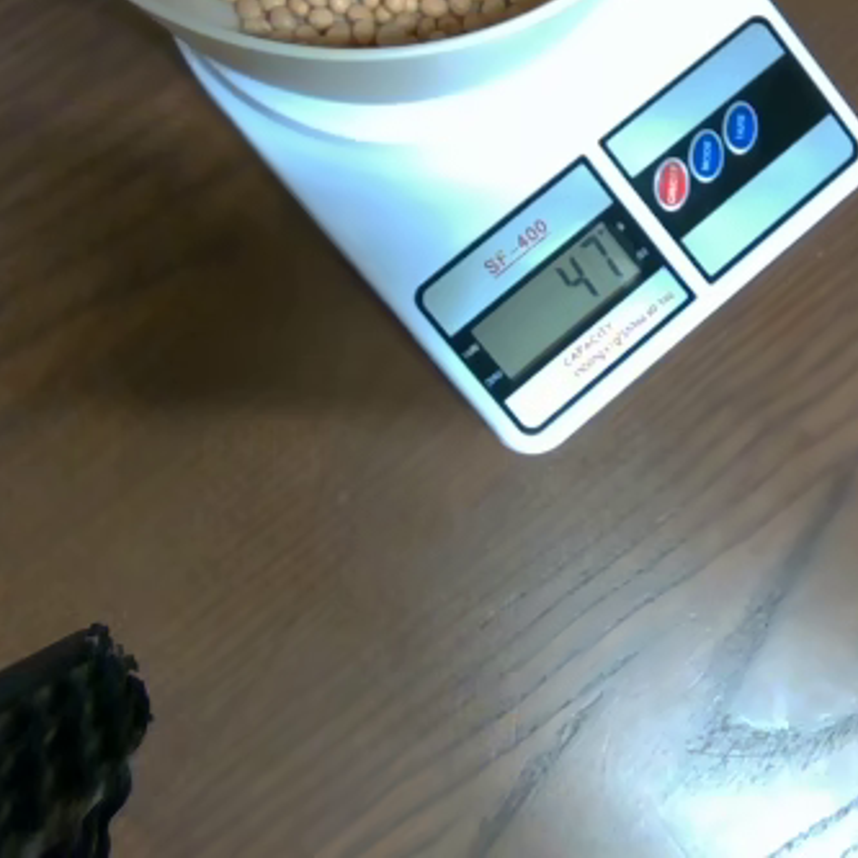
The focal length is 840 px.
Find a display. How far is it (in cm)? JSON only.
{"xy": [575, 287], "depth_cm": 25.2}
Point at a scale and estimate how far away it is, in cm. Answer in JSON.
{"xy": [557, 204], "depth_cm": 25.2}
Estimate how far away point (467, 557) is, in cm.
26.0
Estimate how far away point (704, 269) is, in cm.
25.8
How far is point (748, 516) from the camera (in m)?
0.27
